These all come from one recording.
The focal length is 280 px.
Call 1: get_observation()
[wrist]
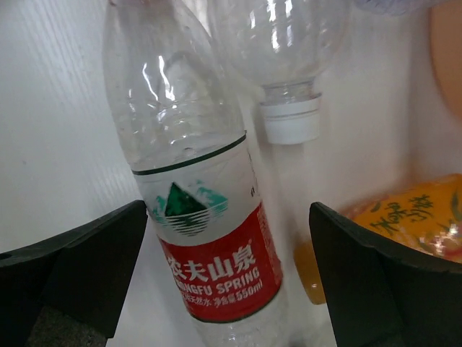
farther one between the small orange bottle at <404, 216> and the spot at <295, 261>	The spot at <295, 261>
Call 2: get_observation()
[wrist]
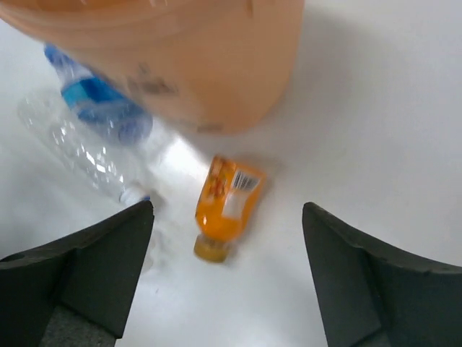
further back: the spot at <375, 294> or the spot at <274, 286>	The spot at <274, 286>
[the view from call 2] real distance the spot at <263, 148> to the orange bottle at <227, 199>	100 mm
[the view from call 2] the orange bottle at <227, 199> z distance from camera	292 mm
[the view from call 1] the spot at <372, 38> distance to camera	173 mm
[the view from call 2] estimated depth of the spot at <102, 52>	163 mm
